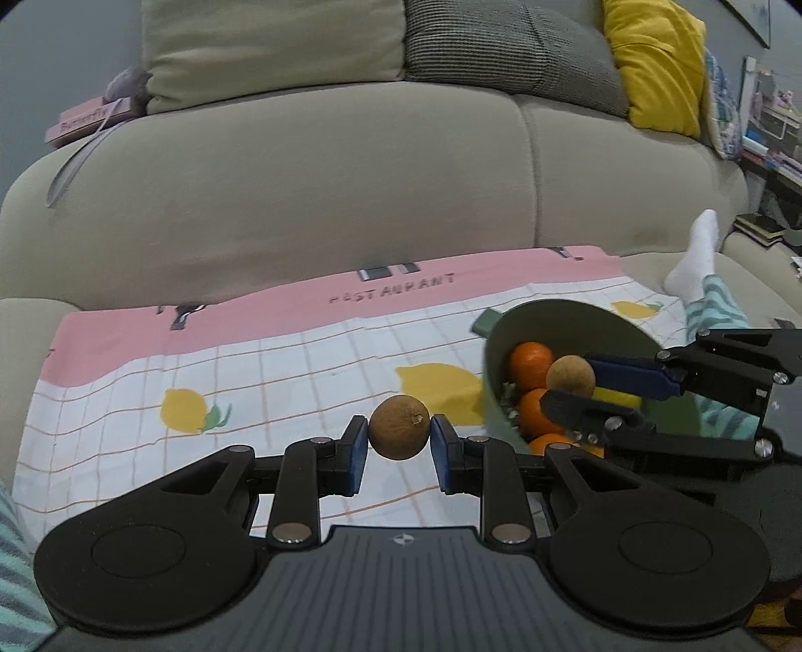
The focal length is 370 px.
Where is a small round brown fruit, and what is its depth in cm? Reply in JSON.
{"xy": [400, 427], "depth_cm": 14.3}
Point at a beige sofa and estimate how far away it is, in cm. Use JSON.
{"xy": [301, 191], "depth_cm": 46.2}
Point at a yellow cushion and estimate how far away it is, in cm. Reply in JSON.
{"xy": [657, 65], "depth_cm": 51.3}
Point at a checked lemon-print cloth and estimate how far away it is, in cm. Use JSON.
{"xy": [281, 381], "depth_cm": 33.8}
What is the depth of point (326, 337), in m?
0.389
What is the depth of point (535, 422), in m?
0.275
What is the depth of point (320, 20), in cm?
38.9
